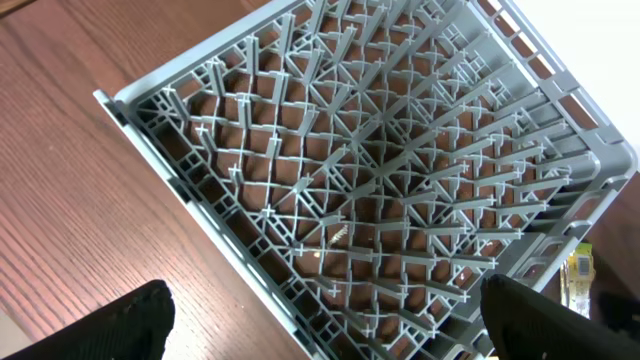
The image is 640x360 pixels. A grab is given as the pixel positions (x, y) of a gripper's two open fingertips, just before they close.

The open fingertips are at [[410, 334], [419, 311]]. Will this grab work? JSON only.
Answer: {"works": true}

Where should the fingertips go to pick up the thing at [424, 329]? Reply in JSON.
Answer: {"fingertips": [[414, 338], [426, 313]]}

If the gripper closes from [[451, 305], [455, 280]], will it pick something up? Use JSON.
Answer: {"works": true}

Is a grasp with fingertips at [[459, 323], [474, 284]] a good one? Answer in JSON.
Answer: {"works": false, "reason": "misses"}

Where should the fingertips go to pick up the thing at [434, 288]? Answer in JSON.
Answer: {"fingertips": [[436, 303], [443, 275]]}

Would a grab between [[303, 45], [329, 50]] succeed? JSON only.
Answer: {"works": false, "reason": "slips"}

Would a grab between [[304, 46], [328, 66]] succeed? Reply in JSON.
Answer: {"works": true}

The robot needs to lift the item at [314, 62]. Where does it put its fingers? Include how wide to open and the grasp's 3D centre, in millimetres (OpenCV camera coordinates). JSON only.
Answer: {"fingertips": [[301, 60], [327, 66]], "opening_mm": 37, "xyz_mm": [-11, -161, 448]}

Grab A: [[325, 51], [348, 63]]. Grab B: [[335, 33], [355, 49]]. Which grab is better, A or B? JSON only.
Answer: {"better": "B", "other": "misses"}

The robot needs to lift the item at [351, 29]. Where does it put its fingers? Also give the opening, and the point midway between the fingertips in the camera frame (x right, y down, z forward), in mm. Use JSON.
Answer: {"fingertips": [[334, 35], [356, 47]], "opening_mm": 36, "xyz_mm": [33, -197, 460]}

